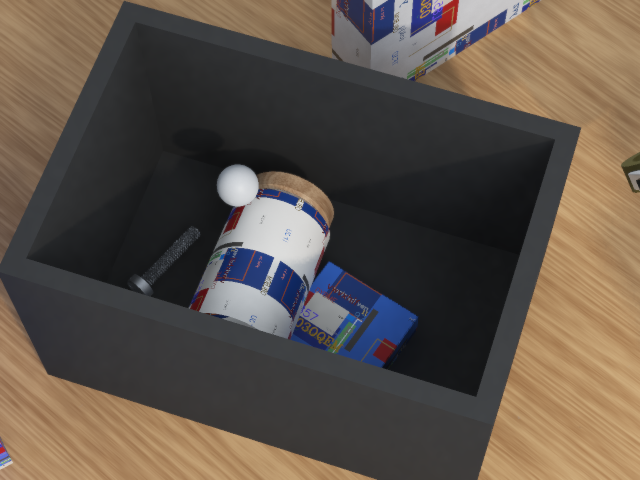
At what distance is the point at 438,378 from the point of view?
102.6 centimetres

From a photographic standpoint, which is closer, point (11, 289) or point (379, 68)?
point (11, 289)

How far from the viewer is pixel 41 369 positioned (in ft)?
3.40

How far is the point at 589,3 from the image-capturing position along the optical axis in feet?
3.81

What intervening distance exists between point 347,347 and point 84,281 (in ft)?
0.69

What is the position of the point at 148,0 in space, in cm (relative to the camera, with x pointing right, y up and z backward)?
(-13.3, 18.5, -116.7)

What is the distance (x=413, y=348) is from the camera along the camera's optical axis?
1.03 metres

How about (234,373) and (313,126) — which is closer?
(234,373)

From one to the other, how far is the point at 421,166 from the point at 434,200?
0.143 ft

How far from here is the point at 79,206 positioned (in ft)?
3.13

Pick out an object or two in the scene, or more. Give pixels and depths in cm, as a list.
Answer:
- bolt (163,263): 105.1 cm

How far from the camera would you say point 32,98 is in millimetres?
1130

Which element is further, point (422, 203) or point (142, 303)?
point (422, 203)

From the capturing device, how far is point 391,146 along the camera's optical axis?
98.8 centimetres

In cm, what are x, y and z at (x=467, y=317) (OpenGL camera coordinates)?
(10.2, -5.4, -104.5)

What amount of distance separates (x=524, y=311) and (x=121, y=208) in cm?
31.8

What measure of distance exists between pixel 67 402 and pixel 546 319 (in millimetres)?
334

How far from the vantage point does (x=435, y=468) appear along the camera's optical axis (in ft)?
3.07
